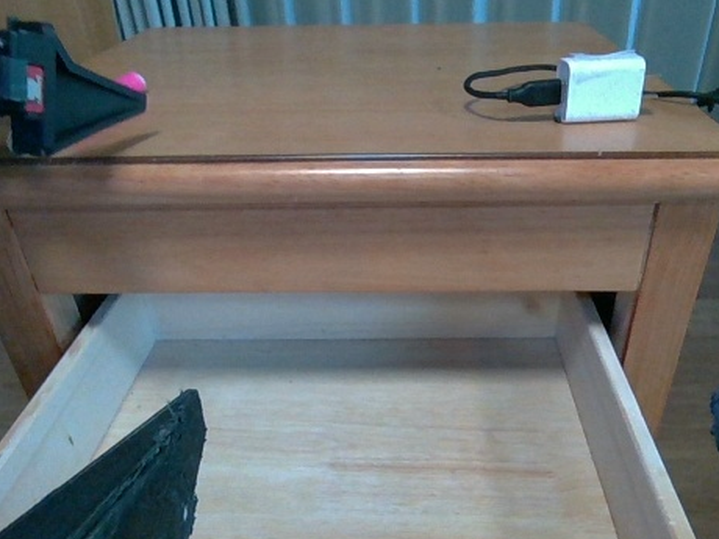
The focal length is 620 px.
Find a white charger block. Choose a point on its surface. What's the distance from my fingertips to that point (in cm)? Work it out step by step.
Where the fingertips would meet: at (446, 406), depth ≈ 10.0 cm
White charger block: at (604, 83), depth ≈ 35.8 cm
Ahead = object depth - fingertip depth = 35.8 - 10.0 = 25.8 cm
Right of the fingertips ≈ 11.1 cm
Down from the fingertips ≈ -12.9 cm
Distance = sqrt(ahead^2 + right^2 + down^2) = sqrt(25.8^2 + 11.1^2 + (-12.9)^2) = 30.9 cm
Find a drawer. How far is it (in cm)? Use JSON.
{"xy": [430, 463], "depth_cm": 40.7}
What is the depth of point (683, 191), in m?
0.333
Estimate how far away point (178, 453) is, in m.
0.089
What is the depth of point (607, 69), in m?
0.355
